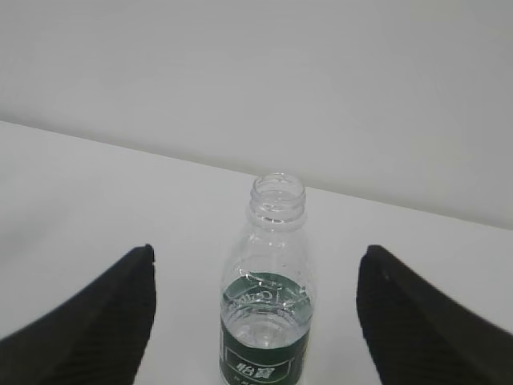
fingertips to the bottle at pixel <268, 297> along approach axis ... 81 millimeters
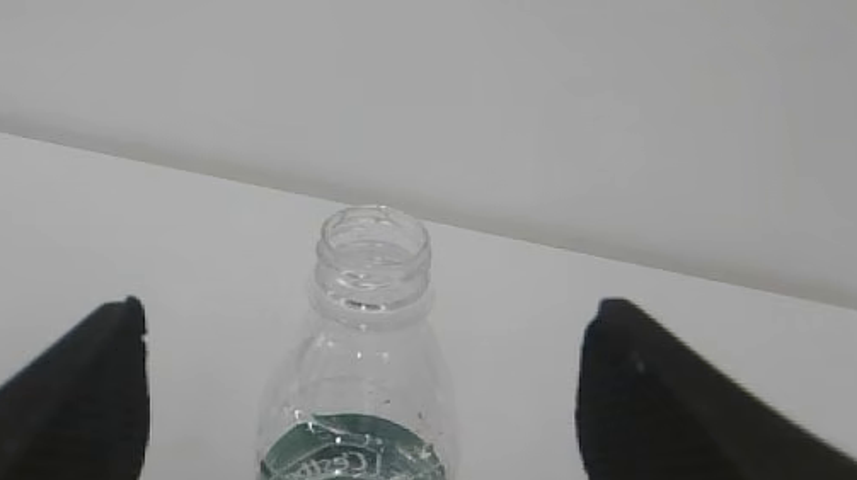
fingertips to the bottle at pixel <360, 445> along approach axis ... 79 millimeters
